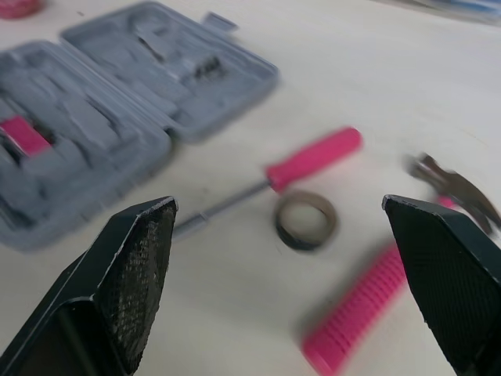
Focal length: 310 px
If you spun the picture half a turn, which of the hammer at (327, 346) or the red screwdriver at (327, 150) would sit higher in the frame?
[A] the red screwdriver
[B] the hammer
B
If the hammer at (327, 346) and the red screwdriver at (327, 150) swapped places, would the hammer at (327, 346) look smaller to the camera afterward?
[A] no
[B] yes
B
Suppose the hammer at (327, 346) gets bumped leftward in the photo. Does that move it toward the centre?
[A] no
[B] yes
B
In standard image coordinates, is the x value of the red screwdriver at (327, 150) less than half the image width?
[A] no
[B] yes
A
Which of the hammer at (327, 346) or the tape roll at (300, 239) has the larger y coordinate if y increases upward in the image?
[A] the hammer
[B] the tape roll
B
